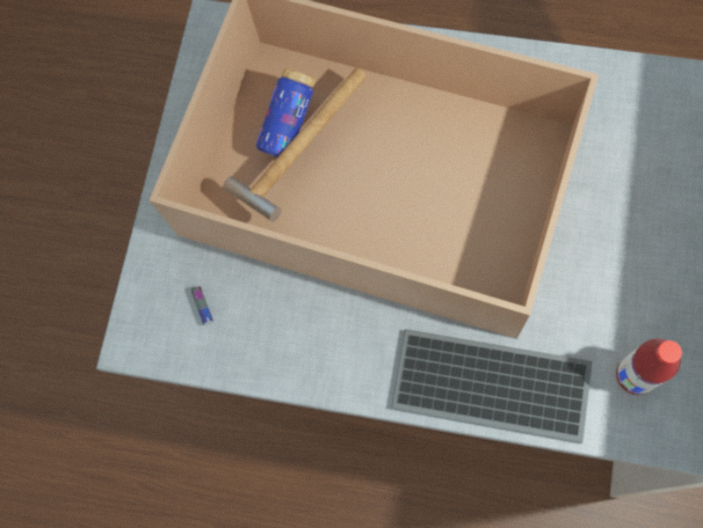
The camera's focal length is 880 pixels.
how far away is the hammer at [292, 152] from the camera in this shot -> 147 cm
What's the camera depth reading for the bottle at [648, 366]? -> 125 cm
Estimate the true distance between the keyboard at [493, 385] and the jar at [285, 112]. -> 56 cm
